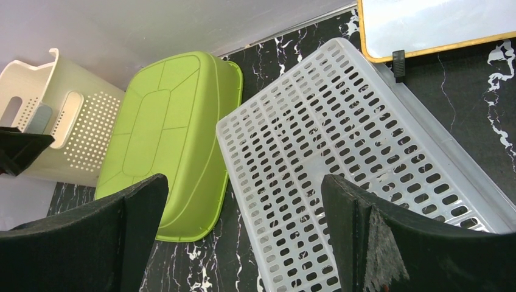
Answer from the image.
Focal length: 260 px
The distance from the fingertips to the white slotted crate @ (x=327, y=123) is 149 mm.
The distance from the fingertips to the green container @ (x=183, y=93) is 336 mm.
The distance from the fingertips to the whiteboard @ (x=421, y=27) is 299 mm.
